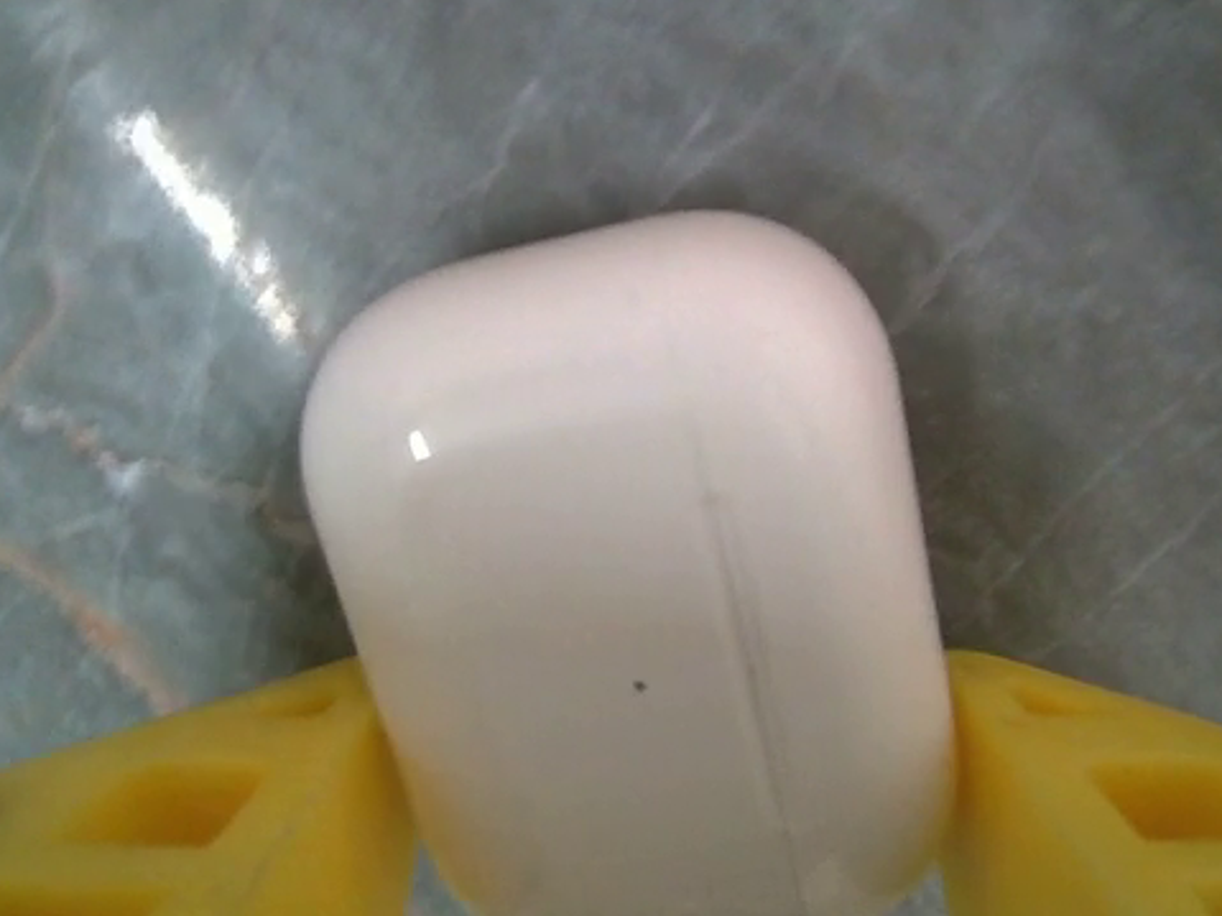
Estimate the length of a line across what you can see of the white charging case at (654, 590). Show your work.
Actual size ≈ 4.4 cm
Endpoints: (357, 643), (922, 543)
Size in pixels = sqrt((922 - 357)^2 + (643 - 543)^2) = 574 px
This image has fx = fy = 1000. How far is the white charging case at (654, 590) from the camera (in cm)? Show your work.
Distance from the camera = focal length * actual size / size in pixels = 1000 * 4.4 / 574 = 7.7 cm
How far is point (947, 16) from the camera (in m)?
0.078
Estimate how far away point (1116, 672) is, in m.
0.093
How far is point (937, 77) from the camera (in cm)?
7.9
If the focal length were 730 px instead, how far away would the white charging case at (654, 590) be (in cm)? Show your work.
Distance from the camera = focal length * actual size / size in pixels = 730 * 4.4 / 574 = 5.6 cm
